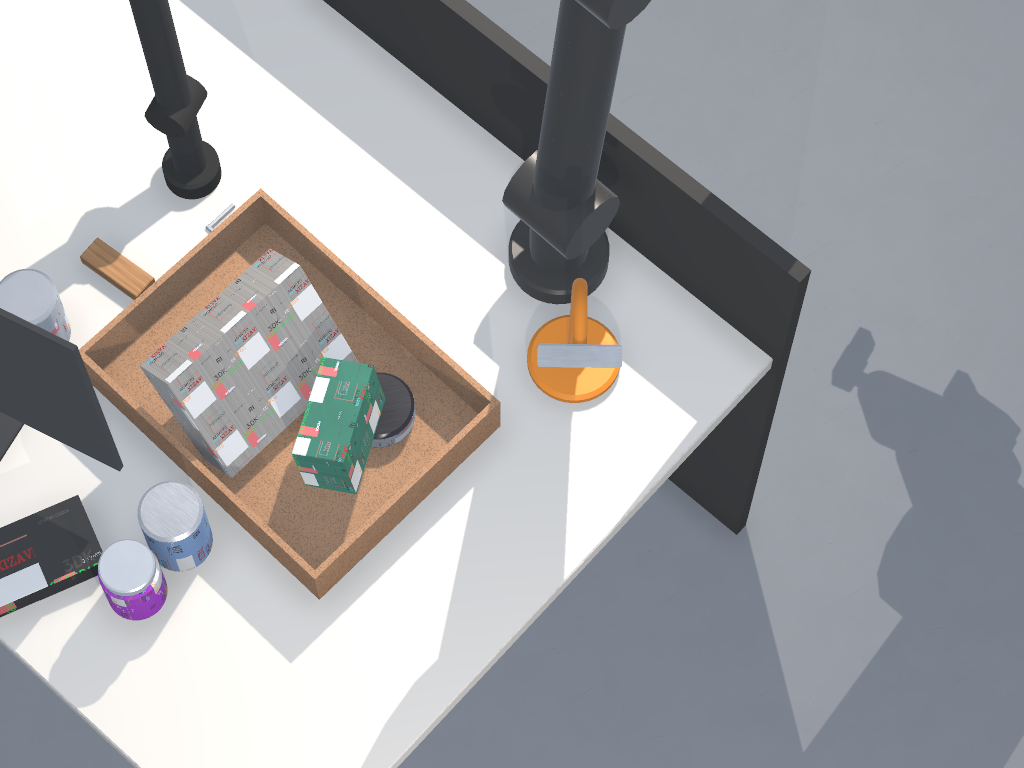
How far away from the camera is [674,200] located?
9.550ft

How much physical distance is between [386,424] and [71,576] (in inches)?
15.82

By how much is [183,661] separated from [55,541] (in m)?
0.203

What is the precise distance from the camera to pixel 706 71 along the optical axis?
3900 mm

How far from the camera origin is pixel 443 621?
2916 millimetres

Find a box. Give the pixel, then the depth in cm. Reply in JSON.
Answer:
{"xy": [247, 362], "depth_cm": 290.0}

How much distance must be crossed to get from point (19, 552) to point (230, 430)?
27.9 cm

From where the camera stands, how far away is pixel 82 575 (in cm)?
291.5

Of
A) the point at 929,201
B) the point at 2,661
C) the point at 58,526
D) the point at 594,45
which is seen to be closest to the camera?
the point at 594,45

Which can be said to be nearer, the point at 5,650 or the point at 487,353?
the point at 487,353

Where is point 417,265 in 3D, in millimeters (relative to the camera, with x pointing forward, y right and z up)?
(3092, -115, 144)

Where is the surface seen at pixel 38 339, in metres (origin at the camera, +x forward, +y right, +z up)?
(2.584, -0.482, 0.045)

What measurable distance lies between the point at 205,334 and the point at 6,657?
867 millimetres

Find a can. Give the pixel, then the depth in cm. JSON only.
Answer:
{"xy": [175, 525], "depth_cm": 284.4}

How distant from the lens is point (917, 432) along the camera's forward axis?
366.8cm

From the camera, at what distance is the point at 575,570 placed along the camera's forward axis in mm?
2942

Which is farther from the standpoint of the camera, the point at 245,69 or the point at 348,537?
the point at 245,69

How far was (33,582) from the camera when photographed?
114.09 inches

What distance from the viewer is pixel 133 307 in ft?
9.799
